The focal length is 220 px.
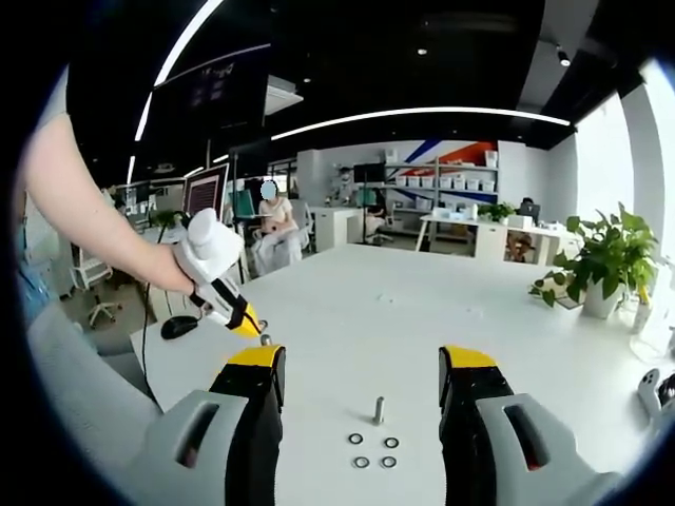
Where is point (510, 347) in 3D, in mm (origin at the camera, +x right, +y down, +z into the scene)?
(333, 200, 365)

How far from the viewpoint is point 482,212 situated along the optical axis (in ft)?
11.630

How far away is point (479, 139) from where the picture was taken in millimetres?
4780

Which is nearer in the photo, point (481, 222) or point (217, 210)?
point (217, 210)

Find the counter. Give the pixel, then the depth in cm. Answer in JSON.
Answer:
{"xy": [422, 316], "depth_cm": 52.9}

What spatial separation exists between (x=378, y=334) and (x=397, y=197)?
19.627 feet

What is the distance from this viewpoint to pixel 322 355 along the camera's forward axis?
0.389 metres

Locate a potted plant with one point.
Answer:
(605, 258)

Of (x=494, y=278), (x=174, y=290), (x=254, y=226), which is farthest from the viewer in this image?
(x=254, y=226)

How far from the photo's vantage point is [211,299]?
9.43 inches

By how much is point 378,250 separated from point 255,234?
7.199 ft

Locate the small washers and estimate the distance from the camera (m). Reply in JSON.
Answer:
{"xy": [391, 443], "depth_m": 0.206}

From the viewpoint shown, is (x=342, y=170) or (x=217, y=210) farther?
(x=342, y=170)

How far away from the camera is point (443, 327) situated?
47.5 cm

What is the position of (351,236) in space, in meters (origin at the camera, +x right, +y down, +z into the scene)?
(-0.080, -0.370, 4.776)

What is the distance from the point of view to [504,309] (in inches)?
20.73

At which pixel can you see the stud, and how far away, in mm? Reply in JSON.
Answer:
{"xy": [379, 411], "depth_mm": 228}

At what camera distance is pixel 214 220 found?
208 mm

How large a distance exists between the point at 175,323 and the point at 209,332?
0.312ft

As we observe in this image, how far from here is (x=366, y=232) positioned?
16.241ft

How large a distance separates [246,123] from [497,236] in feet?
11.196
